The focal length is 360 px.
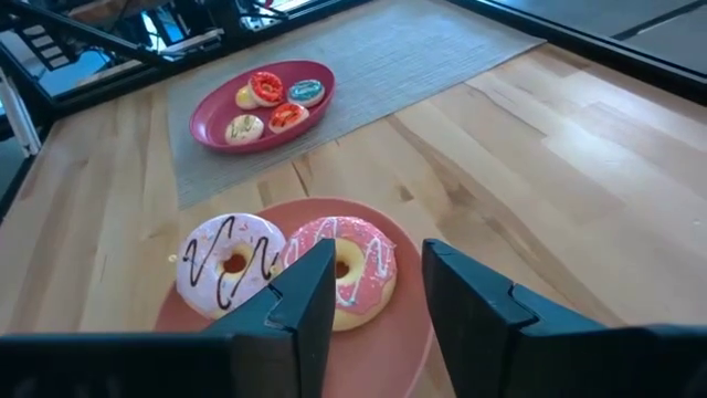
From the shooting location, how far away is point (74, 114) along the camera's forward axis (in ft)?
2.118

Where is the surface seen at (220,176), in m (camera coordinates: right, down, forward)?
(-0.151, -0.027, 0.413)

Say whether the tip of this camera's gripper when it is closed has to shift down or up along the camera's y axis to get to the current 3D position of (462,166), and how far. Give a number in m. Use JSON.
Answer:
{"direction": "up", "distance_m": 0.050}

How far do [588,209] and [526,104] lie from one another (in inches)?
5.94

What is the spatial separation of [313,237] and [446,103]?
0.823 feet

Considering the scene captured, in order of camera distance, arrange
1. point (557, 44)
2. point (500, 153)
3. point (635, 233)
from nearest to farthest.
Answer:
point (635, 233) < point (500, 153) < point (557, 44)

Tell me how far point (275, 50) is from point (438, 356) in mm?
586

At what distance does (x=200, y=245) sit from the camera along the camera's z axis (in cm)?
26.4

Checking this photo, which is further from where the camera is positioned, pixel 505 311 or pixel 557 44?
pixel 557 44

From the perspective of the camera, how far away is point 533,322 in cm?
6.0

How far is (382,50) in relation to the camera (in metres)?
0.544

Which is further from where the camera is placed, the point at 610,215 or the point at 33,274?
the point at 33,274

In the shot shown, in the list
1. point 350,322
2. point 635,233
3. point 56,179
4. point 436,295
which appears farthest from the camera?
point 56,179

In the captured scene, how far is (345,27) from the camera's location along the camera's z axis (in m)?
0.639

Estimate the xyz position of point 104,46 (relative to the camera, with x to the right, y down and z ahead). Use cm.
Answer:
(-41.7, -25.8, 60.0)

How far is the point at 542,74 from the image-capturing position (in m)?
0.412

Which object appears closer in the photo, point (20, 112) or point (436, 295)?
point (436, 295)

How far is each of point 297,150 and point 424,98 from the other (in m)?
0.165

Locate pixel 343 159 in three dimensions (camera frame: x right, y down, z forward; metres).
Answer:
(-0.009, -0.043, 0.386)

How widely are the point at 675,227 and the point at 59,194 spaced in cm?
65.3

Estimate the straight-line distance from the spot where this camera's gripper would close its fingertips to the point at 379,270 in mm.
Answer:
133

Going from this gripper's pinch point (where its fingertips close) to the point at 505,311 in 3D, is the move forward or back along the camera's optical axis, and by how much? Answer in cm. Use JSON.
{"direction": "back", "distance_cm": 4.5}

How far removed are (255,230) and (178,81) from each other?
498mm

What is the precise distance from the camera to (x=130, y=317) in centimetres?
30.2

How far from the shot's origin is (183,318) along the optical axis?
262mm

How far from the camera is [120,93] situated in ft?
2.166

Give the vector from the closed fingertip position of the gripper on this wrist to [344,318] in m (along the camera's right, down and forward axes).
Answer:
(-0.015, 0.057, 0.116)
